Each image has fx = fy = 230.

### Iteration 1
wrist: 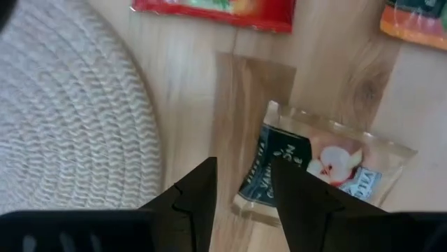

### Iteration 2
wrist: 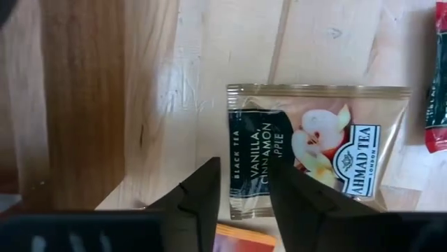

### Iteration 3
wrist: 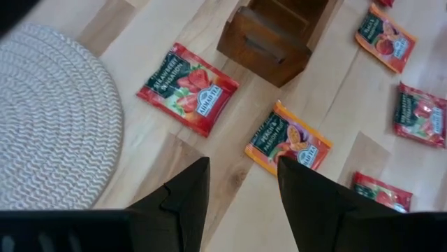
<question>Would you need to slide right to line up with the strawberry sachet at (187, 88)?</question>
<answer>nope</answer>
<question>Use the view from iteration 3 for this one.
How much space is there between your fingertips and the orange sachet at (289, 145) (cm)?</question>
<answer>12.9 cm</answer>
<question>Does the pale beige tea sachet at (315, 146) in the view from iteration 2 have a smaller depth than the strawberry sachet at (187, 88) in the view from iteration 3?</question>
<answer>yep</answer>
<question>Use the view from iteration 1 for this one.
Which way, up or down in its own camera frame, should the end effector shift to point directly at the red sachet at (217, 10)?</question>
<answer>up</answer>
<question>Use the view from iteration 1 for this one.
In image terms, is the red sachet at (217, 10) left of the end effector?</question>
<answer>yep</answer>
